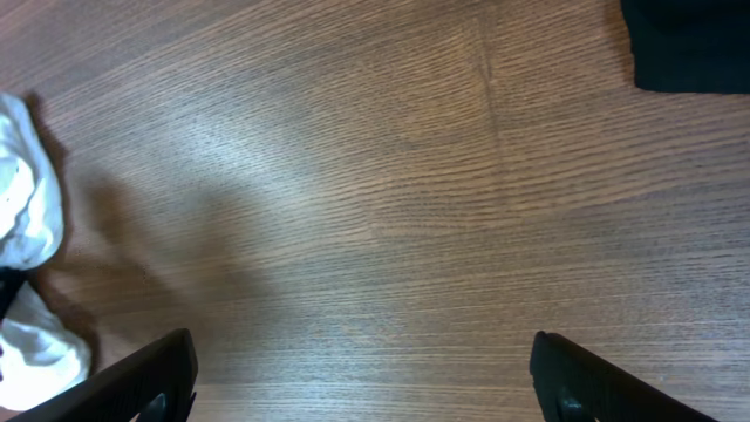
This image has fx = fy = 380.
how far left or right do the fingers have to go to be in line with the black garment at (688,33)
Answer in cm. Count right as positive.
13.0
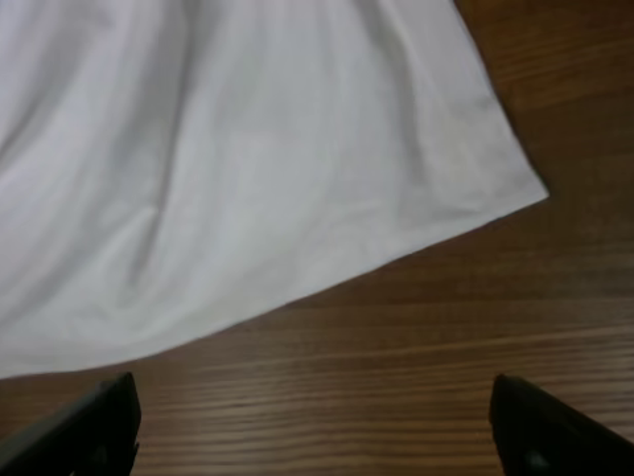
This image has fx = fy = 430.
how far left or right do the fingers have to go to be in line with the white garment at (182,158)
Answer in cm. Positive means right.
-8.6
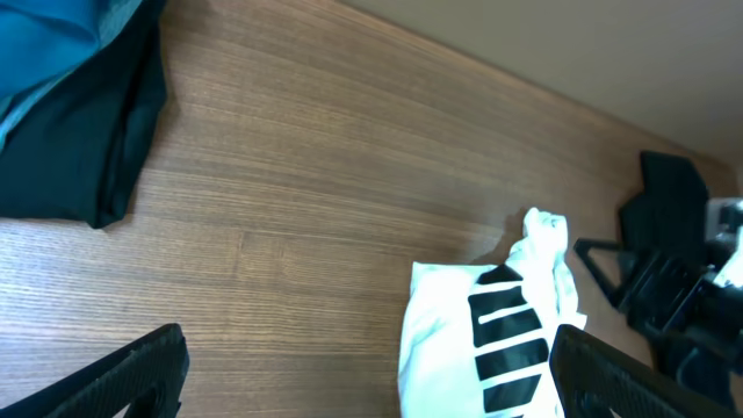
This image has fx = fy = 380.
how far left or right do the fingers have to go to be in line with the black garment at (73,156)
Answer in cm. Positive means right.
-20.9
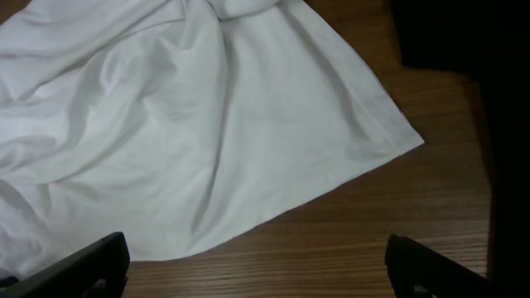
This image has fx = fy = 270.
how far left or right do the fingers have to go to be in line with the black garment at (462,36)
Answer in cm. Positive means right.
17.7
